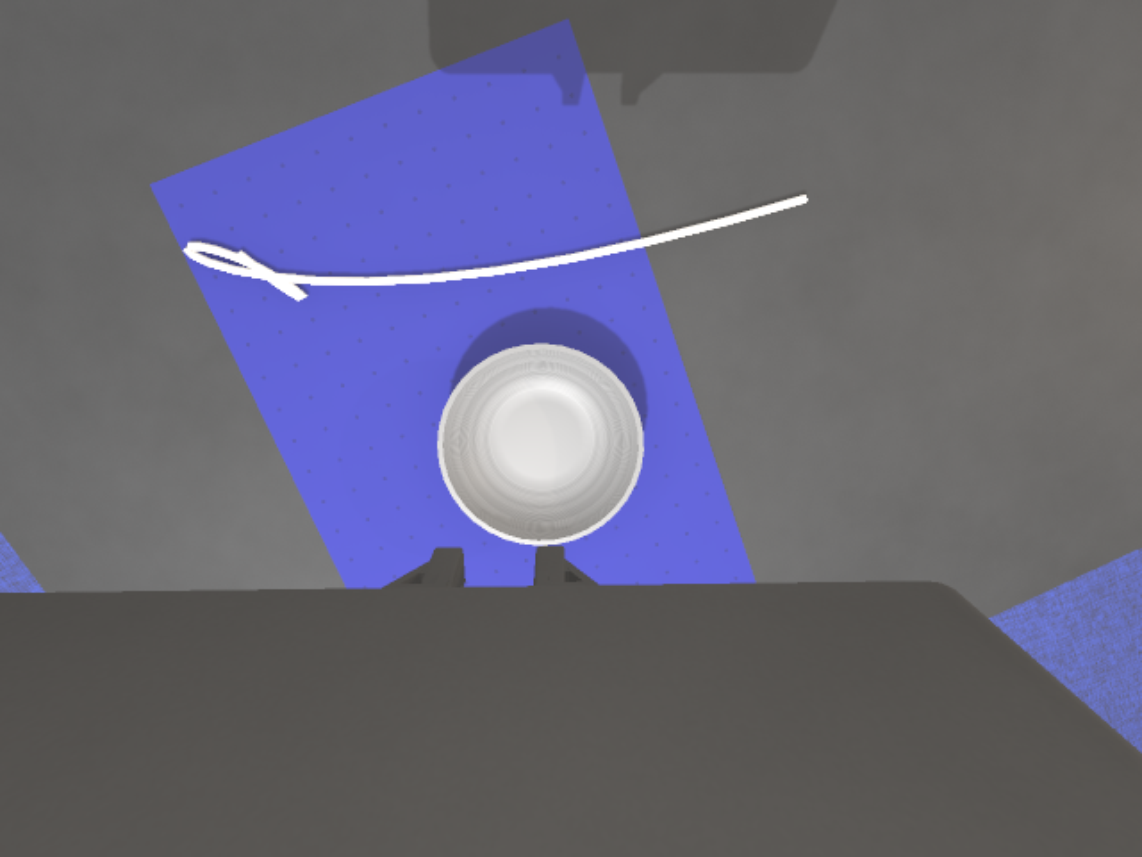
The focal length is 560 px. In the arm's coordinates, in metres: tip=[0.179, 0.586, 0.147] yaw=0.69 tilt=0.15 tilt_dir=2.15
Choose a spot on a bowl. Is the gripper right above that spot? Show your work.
Bowl: at (541, 445)
Where the gripper would land: (529, 424)
Error right in the picture ≈ 0.007 m
Error up in the picture ≈ -0.014 m
Picture right, in the arm's axes = (cos(yaw), sin(yaw)) = (cos(0.69), sin(0.69)) = (0.771, 0.637)
Picture up, in the arm's axes = (-sin(yaw), cos(yaw)) = (-0.637, 0.771)
Move = error right · picture right + error up · picture up = 0.007 · (0.771, 0.637) + (-0.014) · (-0.637, 0.771) = (0.014, -0.006) m
Target = tip + move = (0.179, 0.586) + (0.014, -0.006) = (0.193, 0.580) m
Length of the move = √(0.014² + (-0.006)²) = 0.015 m
Lined up (within 0.02 m)? 0.015 < 0.02, so yes
